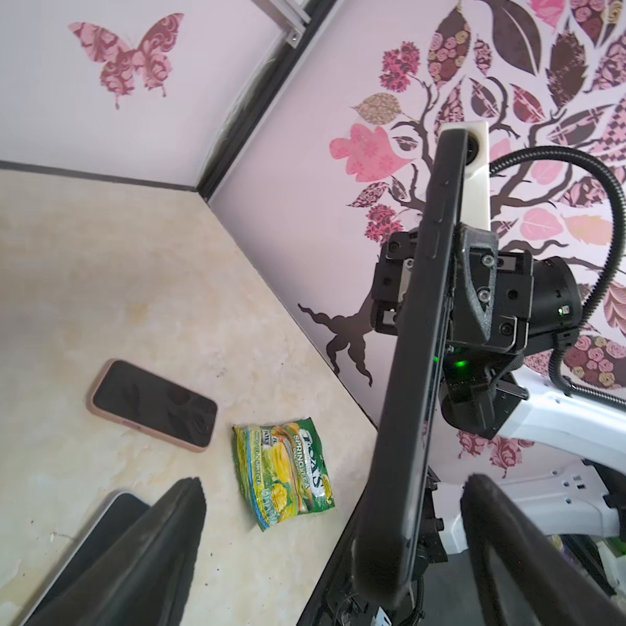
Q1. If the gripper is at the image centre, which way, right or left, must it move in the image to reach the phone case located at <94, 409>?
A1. left

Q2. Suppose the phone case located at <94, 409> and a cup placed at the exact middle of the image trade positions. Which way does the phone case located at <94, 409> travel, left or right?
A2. right

